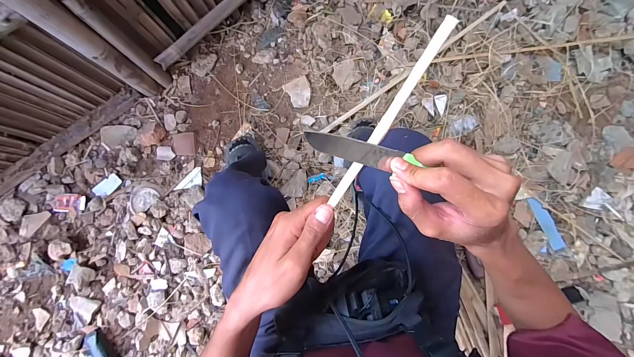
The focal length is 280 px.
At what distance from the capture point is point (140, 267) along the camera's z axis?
3.341ft

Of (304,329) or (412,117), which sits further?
(412,117)

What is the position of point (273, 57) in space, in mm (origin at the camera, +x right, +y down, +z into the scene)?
(-165, -463, 1074)

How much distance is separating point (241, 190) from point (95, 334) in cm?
98.4

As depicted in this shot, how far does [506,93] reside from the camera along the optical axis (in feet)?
3.289

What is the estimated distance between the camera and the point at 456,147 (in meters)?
0.231

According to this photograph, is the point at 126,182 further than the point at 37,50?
Yes

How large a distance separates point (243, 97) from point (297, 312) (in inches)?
34.53

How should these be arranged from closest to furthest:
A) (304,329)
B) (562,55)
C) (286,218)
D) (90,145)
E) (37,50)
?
(286,218)
(304,329)
(37,50)
(562,55)
(90,145)

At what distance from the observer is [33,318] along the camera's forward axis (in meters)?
1.038

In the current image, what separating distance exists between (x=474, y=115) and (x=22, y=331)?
1.815 m

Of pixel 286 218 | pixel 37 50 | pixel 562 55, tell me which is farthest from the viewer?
pixel 562 55

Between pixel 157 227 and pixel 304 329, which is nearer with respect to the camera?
pixel 304 329

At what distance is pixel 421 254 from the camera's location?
472 mm

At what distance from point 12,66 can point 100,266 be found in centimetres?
68.6

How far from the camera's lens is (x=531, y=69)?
100.1cm

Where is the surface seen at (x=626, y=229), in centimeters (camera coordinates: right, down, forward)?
(102.3, 16.9, 93.1)

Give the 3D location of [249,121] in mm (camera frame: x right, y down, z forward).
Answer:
(-253, -216, 1064)

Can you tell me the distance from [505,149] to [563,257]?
1.310 ft

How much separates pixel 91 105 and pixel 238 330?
3.816 feet

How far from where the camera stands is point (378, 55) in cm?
103.5

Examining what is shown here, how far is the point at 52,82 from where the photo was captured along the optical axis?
915 millimetres

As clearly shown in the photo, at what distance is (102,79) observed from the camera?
1.001 m
